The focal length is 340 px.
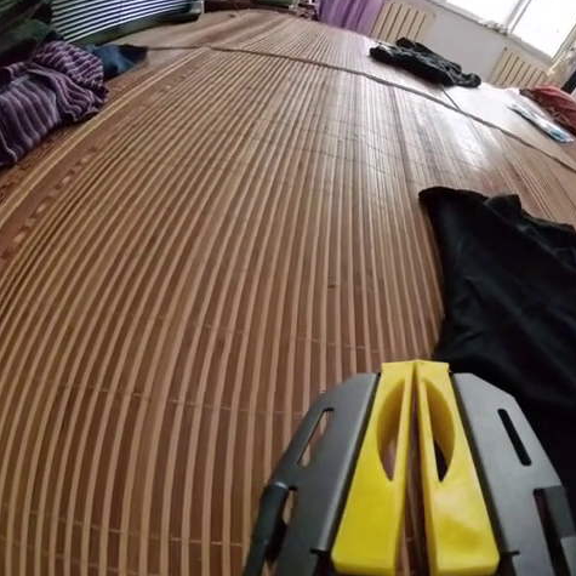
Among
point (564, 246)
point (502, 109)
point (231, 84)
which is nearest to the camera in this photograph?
point (564, 246)

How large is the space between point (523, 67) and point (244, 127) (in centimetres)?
446.0

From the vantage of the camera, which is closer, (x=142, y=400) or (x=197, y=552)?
(x=197, y=552)

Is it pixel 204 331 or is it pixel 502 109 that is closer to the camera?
pixel 204 331

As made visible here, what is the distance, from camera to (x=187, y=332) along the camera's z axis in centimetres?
25.4

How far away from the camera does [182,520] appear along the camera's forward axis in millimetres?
167

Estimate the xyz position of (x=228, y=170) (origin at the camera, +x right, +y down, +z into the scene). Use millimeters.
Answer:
(-74, -137, 405)

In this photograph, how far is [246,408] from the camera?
0.722 ft

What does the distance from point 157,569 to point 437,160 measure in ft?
2.070

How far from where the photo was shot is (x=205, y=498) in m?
0.177

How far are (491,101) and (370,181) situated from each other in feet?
3.785

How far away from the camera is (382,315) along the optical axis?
0.290 metres

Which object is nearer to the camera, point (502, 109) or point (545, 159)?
point (545, 159)

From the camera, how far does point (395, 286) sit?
318mm

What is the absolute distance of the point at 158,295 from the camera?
0.274 m

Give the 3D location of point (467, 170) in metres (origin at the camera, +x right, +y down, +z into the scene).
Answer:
(0.301, -0.227, 0.546)

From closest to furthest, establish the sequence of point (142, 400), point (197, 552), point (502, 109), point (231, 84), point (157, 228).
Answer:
1. point (197, 552)
2. point (142, 400)
3. point (157, 228)
4. point (231, 84)
5. point (502, 109)

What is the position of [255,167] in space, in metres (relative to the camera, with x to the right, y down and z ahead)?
(-0.045, -0.145, 0.420)

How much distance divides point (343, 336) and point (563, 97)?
6.071 ft

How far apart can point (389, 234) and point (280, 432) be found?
0.254m

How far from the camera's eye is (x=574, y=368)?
25.7 cm

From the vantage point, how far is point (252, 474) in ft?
0.623
